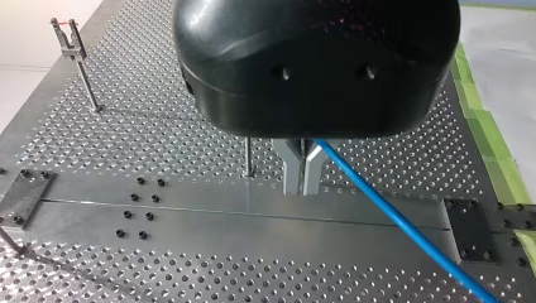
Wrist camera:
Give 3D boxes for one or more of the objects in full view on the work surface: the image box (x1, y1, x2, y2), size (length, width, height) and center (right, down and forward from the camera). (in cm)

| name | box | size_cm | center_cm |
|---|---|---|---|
| thin metal rod | [244, 136, 253, 177] | [2.2, 1.0, 5.7] | [-2.8, 1.1, 57.3] |

